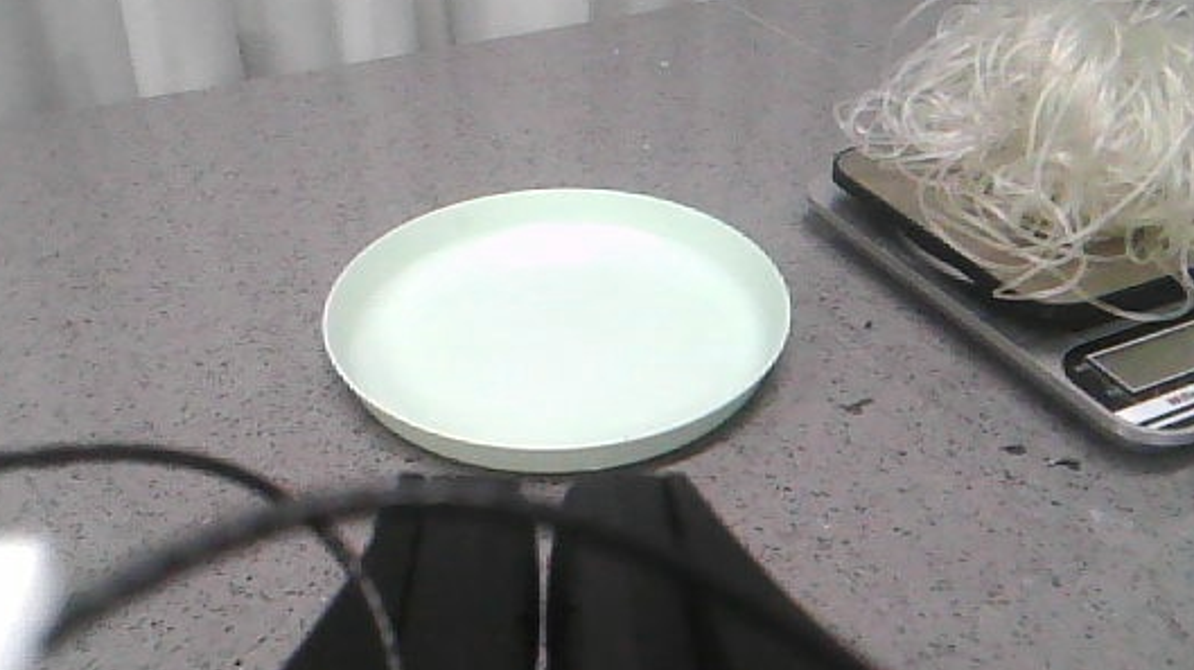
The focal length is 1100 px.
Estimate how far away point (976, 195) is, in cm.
44.6
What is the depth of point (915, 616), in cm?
32.5
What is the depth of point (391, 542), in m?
0.10
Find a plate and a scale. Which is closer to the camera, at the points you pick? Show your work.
Plate: at (524, 332), depth ≈ 45.1 cm
Scale: at (1181, 380), depth ≈ 38.1 cm
Depths: 38.1 < 45.1
Closer to the camera: scale
